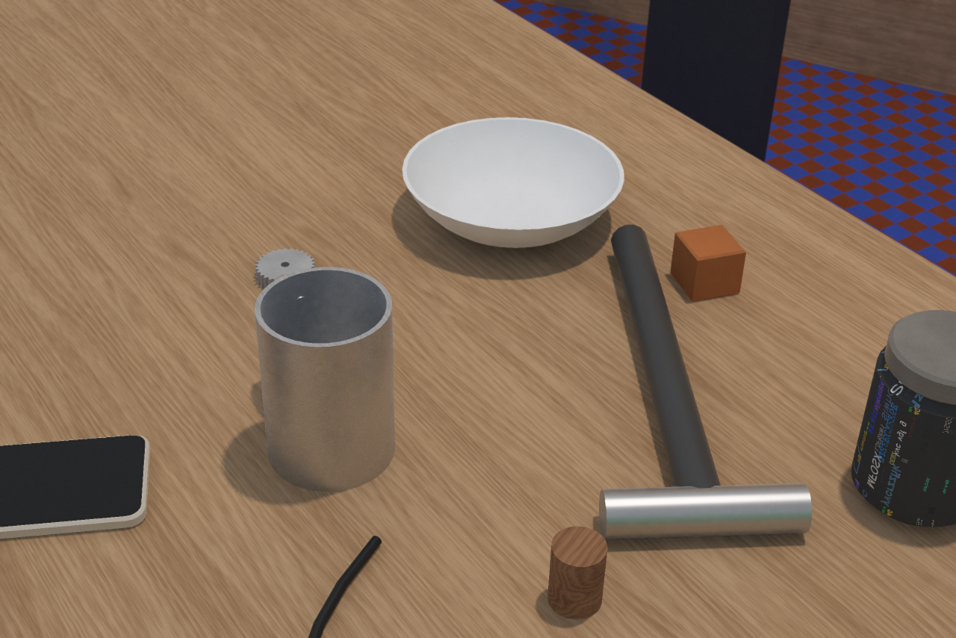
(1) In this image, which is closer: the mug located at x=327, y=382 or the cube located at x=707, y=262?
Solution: The mug
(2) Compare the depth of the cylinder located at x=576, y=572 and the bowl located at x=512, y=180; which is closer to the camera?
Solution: The cylinder
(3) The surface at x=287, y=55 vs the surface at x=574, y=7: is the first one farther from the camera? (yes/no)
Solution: No
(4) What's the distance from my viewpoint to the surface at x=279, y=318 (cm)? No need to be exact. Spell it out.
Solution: Seventy-seven centimetres
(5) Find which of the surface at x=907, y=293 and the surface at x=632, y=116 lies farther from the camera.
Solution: The surface at x=632, y=116
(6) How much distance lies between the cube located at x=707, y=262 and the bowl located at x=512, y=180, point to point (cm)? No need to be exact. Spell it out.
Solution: Nineteen centimetres
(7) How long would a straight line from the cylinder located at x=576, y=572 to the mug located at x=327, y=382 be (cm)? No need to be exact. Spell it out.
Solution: Sixteen centimetres
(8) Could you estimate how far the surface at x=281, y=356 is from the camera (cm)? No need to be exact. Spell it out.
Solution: Seventy-two centimetres
